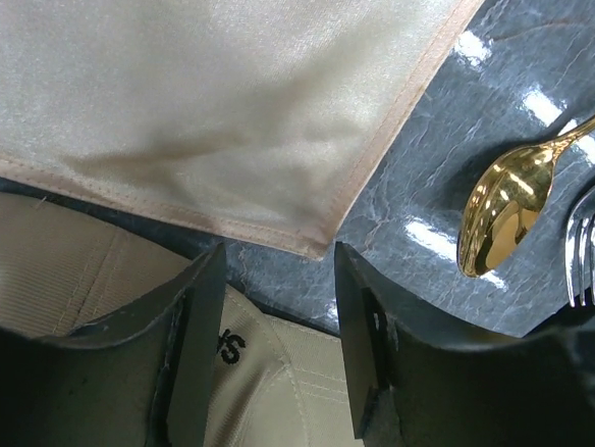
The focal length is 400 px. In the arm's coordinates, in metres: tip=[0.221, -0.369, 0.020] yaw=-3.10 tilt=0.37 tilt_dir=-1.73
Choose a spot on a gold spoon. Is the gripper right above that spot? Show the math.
Gold spoon: pixel (507, 199)
Spot straight below the gripper: (277, 237)
Gap right in the image ≈ 0.082 m
Gap up in the image ≈ 0.021 m
Image right, in the arm's axes = (cos(yaw), sin(yaw)) = (cos(-3.10), sin(-3.10)) = (-0.999, -0.042)
Image up, in the arm's axes = (-sin(yaw), cos(yaw)) = (0.042, -0.999)
Move = gap right × image right + gap up × image up = 0.082 × (-0.999, -0.042) + 0.021 × (0.042, -0.999) = (-0.081, -0.024) m
Target = tip + move = (0.221, -0.369) + (-0.081, -0.024) = (0.140, -0.393) m
Length of the move = √((-0.081)² + (-0.024)²) = 0.084 m
Lined up (within 0.02 m)? 0.084 ≥ 0.02, so no
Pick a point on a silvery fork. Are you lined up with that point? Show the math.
Silvery fork: pixel (585, 248)
Spot straight below the gripper: (277, 237)
Gap right in the image ≈ 0.136 m
Gap up in the image ≈ -0.014 m
Image right, in the arm's axes = (cos(yaw), sin(yaw)) = (cos(-3.10), sin(-3.10)) = (-0.999, -0.042)
Image up, in the arm's axes = (-sin(yaw), cos(yaw)) = (0.042, -0.999)
Move = gap right × image right + gap up × image up = 0.136 × (-0.999, -0.042) + (-0.014) × (0.042, -0.999) = (-0.136, 0.008) m
Target = tip + move = (0.221, -0.369) + (-0.136, 0.008) = (0.085, -0.361) m
Length of the move = √((-0.136)² + 0.008²) = 0.136 m
Lined up (within 0.02 m)? 0.136 ≥ 0.02, so no
